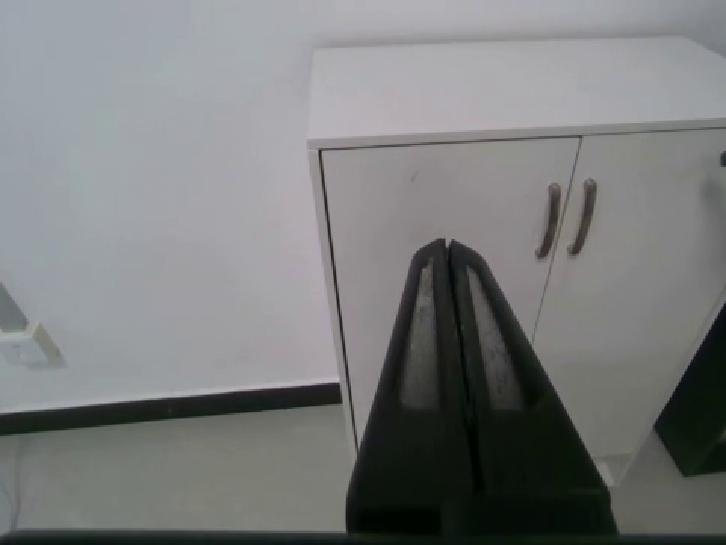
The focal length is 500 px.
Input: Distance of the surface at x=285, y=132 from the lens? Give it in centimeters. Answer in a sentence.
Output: The distance from the camera to the surface at x=285, y=132 is 81.1 cm.
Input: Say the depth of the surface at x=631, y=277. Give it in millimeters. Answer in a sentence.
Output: The surface at x=631, y=277 is at a depth of 640 mm.
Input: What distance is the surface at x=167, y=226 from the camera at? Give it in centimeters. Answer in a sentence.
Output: The surface at x=167, y=226 sits 91.1 cm from the camera.
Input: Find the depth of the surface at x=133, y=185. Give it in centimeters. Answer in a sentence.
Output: The estimated depth of the surface at x=133, y=185 from the camera is 85.8 cm.
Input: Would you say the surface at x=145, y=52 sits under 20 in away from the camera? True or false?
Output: False.
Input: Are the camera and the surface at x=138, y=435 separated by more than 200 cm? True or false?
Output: False.
